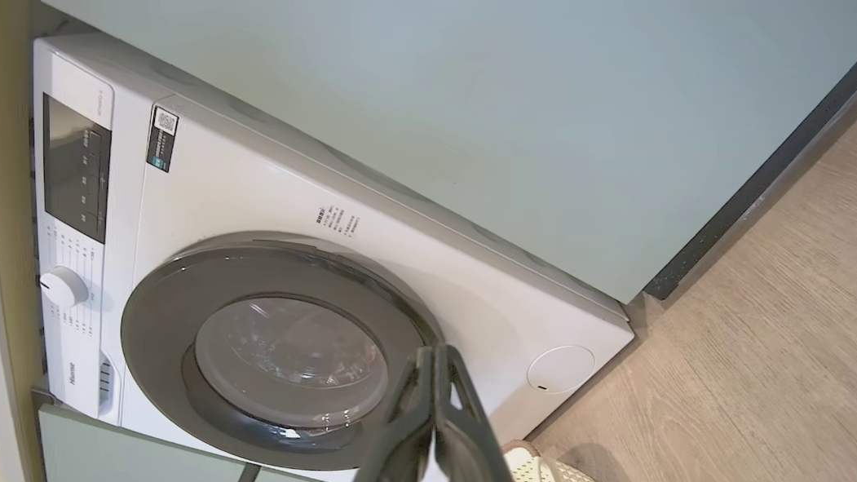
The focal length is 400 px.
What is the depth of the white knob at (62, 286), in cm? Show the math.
True size ~ 5.9 cm
Edge pixels: (53, 267), (73, 306)
Apparent size = sqrt((73 - 53)**2 + (306 - 267)**2) = 44 px
Depth = focal length * true size / apparent size = 400 * 5.9 / 44 = 53.6 cm
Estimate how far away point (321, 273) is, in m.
0.49
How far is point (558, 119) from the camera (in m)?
0.44
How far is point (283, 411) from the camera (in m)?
0.72
